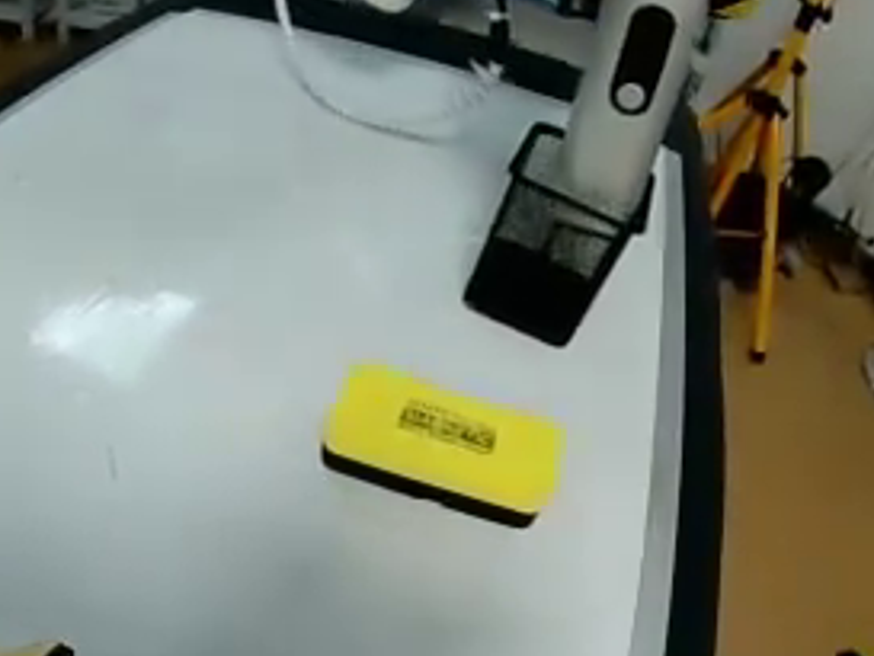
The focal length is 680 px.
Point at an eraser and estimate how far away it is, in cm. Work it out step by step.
Location: (440, 443)
Opposite edges: (332, 407), (554, 480)
Span in pixels = √((554 - 332)² + (480 - 407)²) = 234 px
True span ≈ 10.8 cm
Distance = focal length × true span / span in pixels = 680 × 10.8 / 234 = 31.4 cm
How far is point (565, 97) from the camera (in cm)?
67.0
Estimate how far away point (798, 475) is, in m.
1.477
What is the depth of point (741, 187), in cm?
193.3
